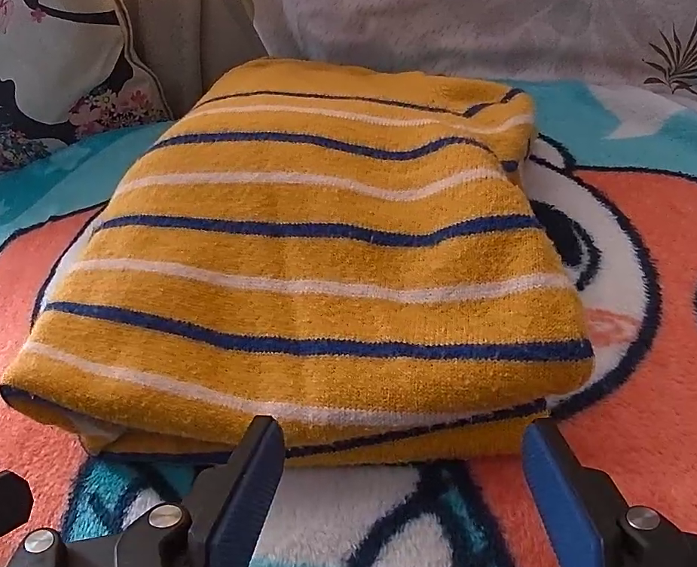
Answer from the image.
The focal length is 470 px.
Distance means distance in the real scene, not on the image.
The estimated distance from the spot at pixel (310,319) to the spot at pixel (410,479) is six centimetres.
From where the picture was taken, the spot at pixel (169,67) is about forty-two centimetres away.
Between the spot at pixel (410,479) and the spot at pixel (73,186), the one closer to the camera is the spot at pixel (410,479).
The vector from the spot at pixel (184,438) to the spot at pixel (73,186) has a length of thirty-one centimetres.
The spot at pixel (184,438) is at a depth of fourteen centimetres.
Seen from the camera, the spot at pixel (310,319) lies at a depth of fifteen centimetres.
